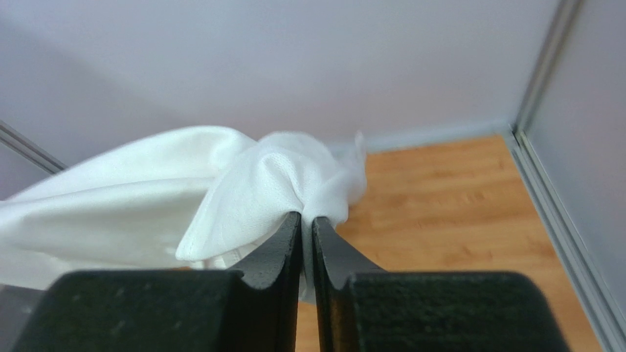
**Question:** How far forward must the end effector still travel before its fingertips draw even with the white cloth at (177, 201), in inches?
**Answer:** Measured along the approach axis, the fingertips are short of the white cloth at (177, 201) by 2.0 in.

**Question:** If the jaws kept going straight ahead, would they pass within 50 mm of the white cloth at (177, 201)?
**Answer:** no

